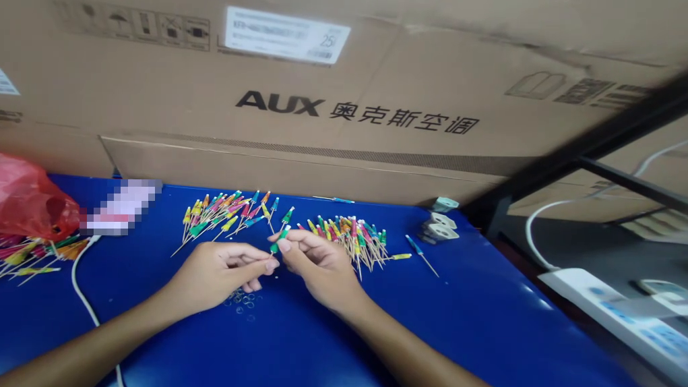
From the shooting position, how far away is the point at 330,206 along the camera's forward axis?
522 mm

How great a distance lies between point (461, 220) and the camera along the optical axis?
2.193 ft

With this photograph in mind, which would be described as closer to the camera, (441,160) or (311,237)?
(311,237)

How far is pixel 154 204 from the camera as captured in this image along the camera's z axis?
34.6cm

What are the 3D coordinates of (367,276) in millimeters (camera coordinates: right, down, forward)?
(29, 174, 415)

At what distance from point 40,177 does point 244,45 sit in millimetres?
467

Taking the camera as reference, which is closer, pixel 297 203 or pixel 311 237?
pixel 311 237

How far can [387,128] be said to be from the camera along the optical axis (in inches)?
15.73

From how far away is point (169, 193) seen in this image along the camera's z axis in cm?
36.9

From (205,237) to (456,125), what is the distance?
492mm

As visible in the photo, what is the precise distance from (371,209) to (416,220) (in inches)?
4.00

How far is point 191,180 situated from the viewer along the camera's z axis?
0.390 meters

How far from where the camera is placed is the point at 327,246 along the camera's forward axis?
0.951ft

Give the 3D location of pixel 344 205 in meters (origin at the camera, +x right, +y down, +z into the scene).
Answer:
(-0.003, 0.038, 0.546)

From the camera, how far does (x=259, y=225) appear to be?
40.1 centimetres

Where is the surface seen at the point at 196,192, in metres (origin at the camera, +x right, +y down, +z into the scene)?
(-0.307, 0.005, 0.397)

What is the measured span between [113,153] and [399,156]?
0.551m

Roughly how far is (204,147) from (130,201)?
205 mm

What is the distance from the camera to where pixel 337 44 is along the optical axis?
10.07 inches

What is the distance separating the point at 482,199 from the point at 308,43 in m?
0.602
